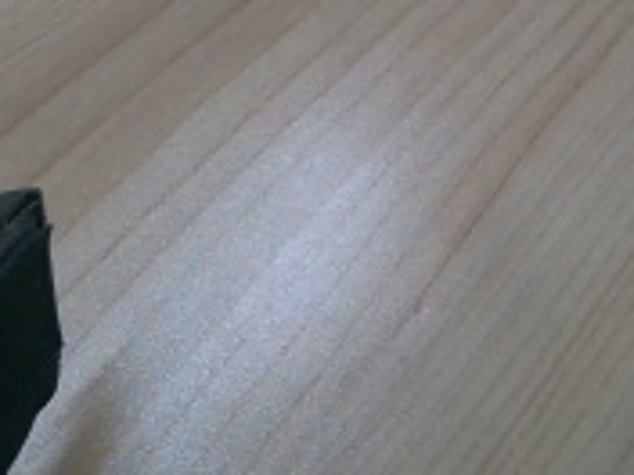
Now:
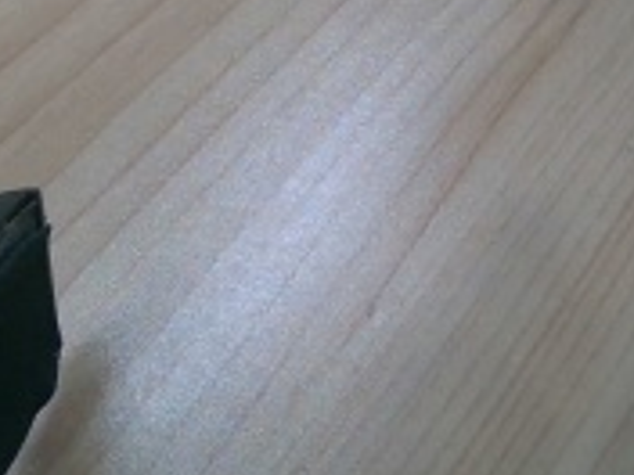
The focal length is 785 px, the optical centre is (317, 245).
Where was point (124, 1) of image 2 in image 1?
[193, 16]
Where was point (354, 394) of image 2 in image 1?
[401, 381]
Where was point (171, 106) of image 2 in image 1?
[235, 113]
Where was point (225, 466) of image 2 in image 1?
[282, 441]
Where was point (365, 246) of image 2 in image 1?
[413, 248]
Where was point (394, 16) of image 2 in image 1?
[442, 38]
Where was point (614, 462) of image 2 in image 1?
out of view
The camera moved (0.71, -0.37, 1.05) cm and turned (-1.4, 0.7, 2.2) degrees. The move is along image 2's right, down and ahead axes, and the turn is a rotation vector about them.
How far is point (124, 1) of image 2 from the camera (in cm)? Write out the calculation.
In image 1: (193, 16)
Lens distortion: small
Corrected for the turn = (193, 16) rotated by (1.4, -0.7, -2.2) degrees = (173, 0)
Parallax in x = 173 - 124 = 49 px
Pixels from centre = 173 - 317 = -144 px
Depth = (focal length · move right - pixels from centre · move ahead) / parallax = (785 · 0.71 - (-144) · 1.05) / 49 = (557.35 - (-151.2)) / 49 = 708.55 / 49 = 14.5 cm
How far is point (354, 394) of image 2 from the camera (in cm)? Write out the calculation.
In image 1: (401, 381)
Lens distortion: small
Corrected for the turn = (401, 381) rotated by (1.4, -0.7, -2.2) degrees = (396, 358)
Parallax in x = 396 - 354 = 42 px
Pixels from centre = 396 - 317 = 79 px
Depth = (focal length · move right - pixels from centre · move ahead) / parallax = (785 · 0.71 - 79 · 1.05) / 42 = (557.35 - 82.95) / 42 = 474.4 / 42 = 11.3 cm
